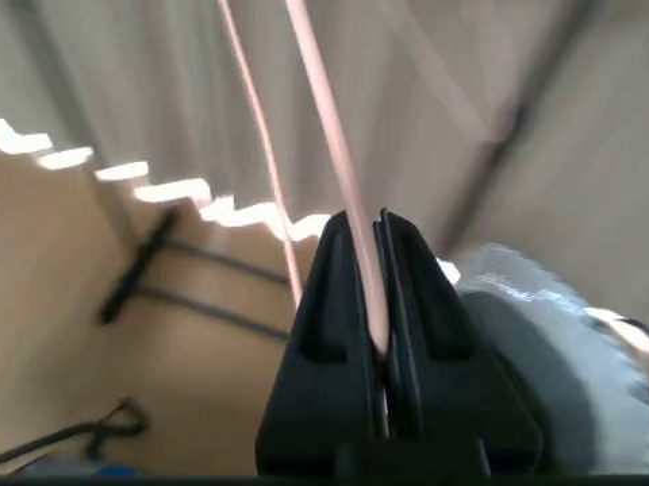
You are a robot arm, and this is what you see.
**Does the gap between the lens and the spot at pixel (272,57) exceed 40 cm?**
Yes

**Determine whether the spot at pixel (483,22) is positioned at a distance of less than 110 cm from the camera.**
Yes

**Estimate how far from the lens the spot at pixel (471,200) is. Give it in cm. No need to be exact.**
Roughly 107 cm

**Which of the spot at pixel (245,253) and the spot at pixel (456,38) is at the greater distance from the camera?**
The spot at pixel (245,253)

**I'd like to know the distance between the spot at pixel (456,38) and the spot at pixel (245,253). Give it in cm. No need to be exact.**
Roughly 75 cm

**Depth reading at the spot at pixel (129,255) in cm? No need to be exact.**
Roughly 120 cm

**the camera and the spot at pixel (321,197) more than 290 cm apart?**
No

**What's the length of the vector from the spot at pixel (471,200) to the spot at pixel (272,57) in cm? No need to be exact.**
Roughly 57 cm

